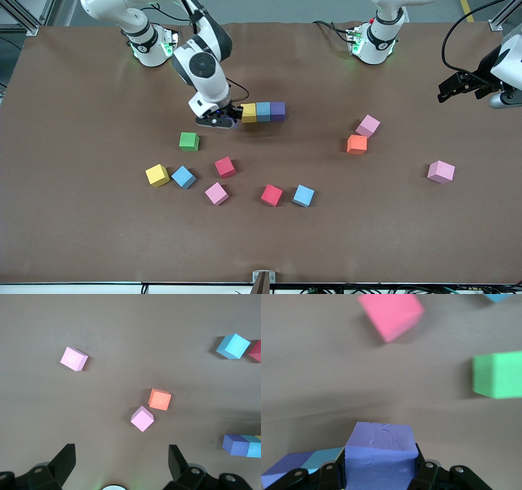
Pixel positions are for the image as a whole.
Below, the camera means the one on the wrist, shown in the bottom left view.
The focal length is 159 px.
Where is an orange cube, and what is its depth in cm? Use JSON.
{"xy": [160, 399], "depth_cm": 55.8}
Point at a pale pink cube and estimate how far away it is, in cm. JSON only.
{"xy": [142, 418], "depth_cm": 57.1}
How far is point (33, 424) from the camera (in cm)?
65.8
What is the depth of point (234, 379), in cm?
59.7
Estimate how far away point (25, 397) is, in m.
0.634
